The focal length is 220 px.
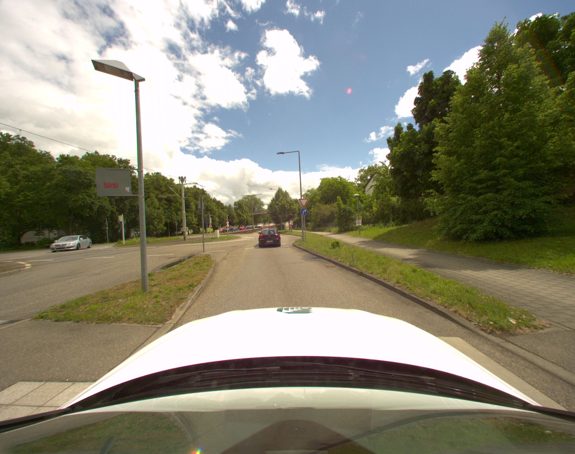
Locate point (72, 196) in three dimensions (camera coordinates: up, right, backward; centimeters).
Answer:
(399, -3055, -3000)

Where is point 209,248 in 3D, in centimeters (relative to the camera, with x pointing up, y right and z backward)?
(-171, -633, -1671)

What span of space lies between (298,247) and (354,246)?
4.33 metres

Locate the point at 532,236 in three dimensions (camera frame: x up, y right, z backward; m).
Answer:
(-0.40, 8.80, -7.87)

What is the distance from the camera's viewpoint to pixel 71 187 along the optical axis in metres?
29.6

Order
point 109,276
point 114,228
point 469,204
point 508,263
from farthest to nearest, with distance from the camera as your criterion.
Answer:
point 114,228 > point 469,204 > point 109,276 > point 508,263

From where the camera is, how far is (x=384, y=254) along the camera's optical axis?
969cm

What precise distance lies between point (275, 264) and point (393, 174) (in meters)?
13.6

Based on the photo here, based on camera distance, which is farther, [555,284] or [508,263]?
[508,263]

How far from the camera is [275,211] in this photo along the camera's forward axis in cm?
4691

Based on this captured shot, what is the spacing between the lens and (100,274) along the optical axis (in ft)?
25.2

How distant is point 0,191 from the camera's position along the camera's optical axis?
92.3 ft

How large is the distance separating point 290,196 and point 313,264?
32110mm

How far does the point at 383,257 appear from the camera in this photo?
26.0ft

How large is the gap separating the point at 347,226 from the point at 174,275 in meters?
22.7

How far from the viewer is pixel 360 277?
6.44m

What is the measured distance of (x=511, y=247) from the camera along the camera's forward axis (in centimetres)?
725

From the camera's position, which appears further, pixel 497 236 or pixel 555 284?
pixel 497 236

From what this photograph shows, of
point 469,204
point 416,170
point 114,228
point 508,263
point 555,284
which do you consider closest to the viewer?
point 555,284

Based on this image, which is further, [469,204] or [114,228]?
[114,228]

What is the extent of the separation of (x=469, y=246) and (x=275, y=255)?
8.74m

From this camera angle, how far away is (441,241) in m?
10.5

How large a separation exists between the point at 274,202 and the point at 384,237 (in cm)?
3400
